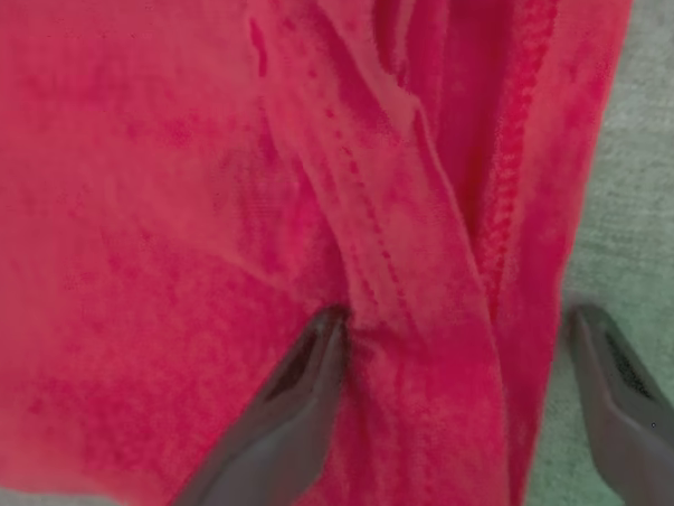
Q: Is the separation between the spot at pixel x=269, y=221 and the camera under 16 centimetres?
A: Yes
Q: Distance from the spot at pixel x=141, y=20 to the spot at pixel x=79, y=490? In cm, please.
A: 9.1
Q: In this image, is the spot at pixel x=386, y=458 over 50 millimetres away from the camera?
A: Yes
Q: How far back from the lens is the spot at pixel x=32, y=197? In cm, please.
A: 11.1
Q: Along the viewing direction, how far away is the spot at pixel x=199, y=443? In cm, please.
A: 11.1
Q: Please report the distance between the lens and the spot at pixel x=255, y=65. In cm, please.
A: 8.9
